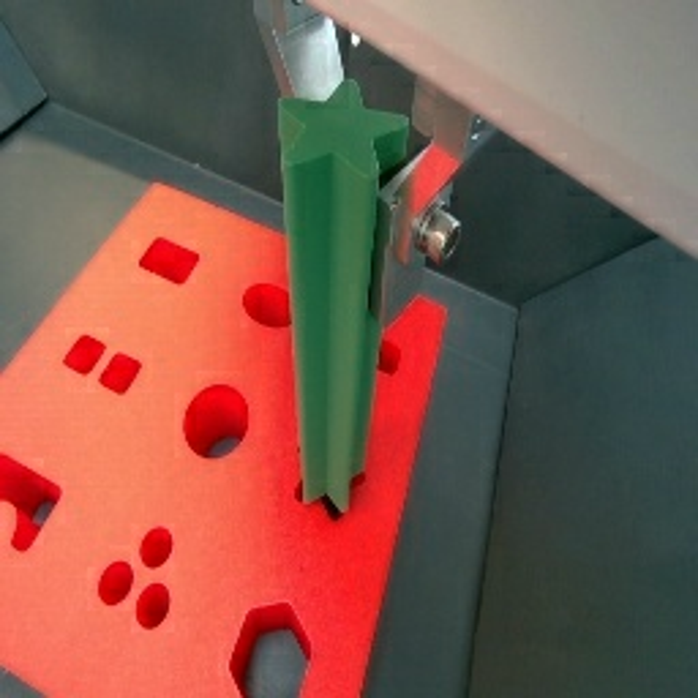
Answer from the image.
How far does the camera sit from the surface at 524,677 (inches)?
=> 8.3
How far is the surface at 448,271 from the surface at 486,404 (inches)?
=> 3.8
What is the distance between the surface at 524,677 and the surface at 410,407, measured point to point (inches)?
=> 4.6
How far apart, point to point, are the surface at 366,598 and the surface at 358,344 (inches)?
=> 4.3
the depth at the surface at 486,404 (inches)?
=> 12.5
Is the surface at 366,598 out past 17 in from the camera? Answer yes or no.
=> no
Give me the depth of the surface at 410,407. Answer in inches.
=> 9.9
